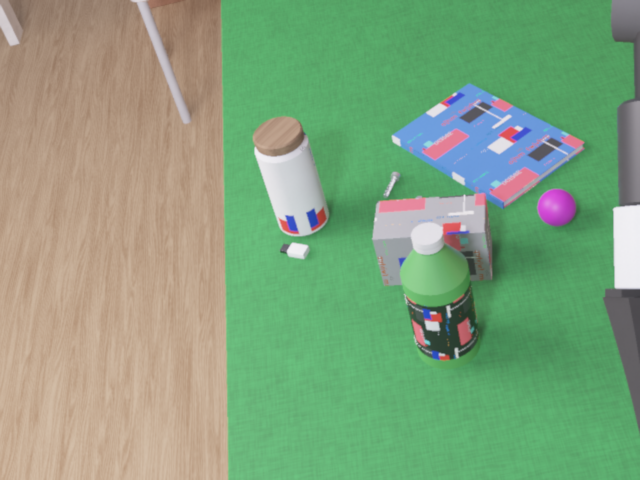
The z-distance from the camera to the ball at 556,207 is 3.7 ft.
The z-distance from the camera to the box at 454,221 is 3.6 ft.
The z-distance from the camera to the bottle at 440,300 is 3.2 ft.
